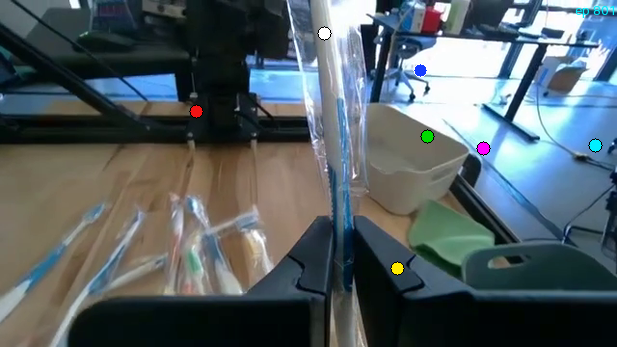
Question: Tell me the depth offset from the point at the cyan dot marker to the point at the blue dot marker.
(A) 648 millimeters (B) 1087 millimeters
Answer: B

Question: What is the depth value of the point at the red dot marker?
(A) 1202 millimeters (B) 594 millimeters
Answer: B

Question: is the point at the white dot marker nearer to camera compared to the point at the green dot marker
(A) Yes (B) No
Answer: A

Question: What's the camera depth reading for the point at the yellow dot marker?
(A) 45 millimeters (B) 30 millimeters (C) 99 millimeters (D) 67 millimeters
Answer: D

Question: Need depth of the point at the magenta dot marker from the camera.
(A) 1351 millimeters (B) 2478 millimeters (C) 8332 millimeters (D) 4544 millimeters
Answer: B

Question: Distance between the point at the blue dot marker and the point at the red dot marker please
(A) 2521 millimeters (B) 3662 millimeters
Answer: B

